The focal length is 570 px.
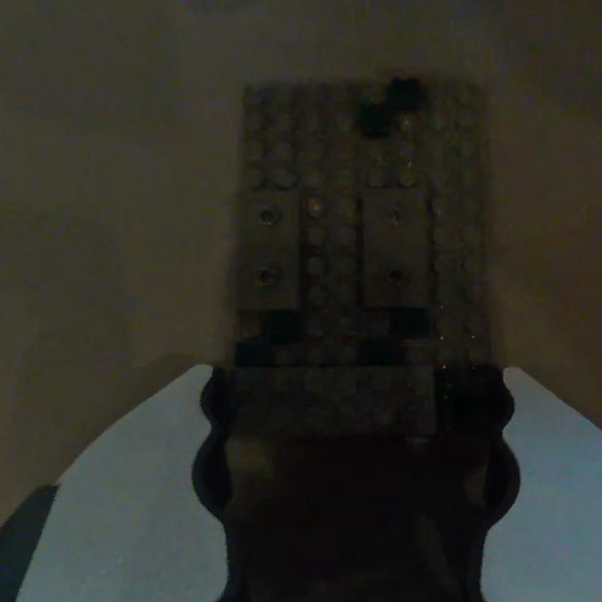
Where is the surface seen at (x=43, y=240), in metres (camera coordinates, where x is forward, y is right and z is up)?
(0.170, -0.068, 0.014)

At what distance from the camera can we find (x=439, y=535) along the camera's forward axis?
0.130 m

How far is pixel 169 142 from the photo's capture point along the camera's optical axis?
0.176m

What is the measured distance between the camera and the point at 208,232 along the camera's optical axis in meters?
0.165

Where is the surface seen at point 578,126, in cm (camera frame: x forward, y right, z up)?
(16.3, 7.8, 4.7)

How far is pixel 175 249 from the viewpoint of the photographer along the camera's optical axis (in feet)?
0.539

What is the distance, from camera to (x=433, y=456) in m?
0.136

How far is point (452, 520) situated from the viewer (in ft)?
0.428

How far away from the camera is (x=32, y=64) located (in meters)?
0.189

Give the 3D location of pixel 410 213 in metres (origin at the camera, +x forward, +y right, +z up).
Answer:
(0.155, 0.030, 0.022)

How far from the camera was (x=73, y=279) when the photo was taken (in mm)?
165

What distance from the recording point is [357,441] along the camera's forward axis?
0.140 meters
